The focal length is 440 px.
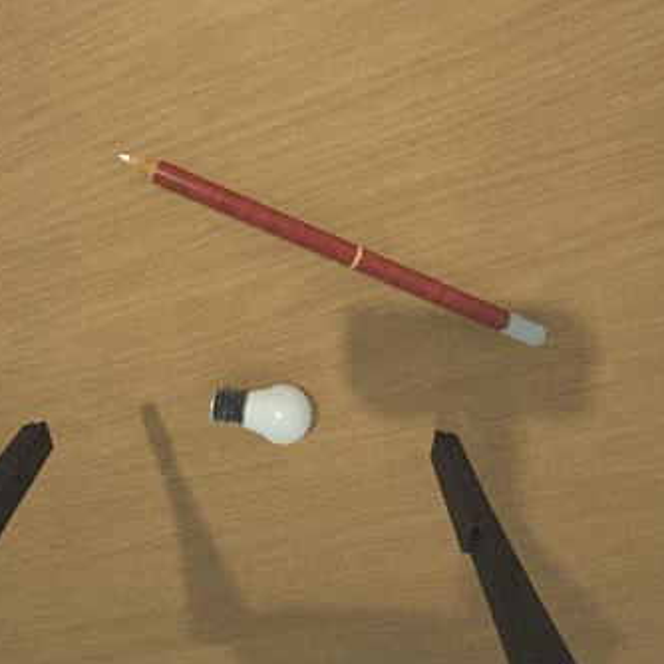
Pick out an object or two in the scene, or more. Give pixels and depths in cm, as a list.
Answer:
- pen [336,249]: 13.0 cm
- bulb [265,412]: 15.2 cm

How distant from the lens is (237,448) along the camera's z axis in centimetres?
18.3

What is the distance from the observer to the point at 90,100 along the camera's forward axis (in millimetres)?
108

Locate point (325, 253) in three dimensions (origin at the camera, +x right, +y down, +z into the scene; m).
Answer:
(-0.003, -0.025, 0.131)

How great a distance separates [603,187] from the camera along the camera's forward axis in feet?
0.432

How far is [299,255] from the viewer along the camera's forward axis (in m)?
0.138

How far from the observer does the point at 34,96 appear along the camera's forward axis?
4.19 inches

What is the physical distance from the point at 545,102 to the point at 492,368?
89 millimetres

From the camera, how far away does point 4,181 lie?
0.119m

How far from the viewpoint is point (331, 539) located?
0.703ft

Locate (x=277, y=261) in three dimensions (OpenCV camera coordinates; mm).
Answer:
(-19, -24, 139)

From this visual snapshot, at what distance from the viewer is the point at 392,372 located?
0.543ft
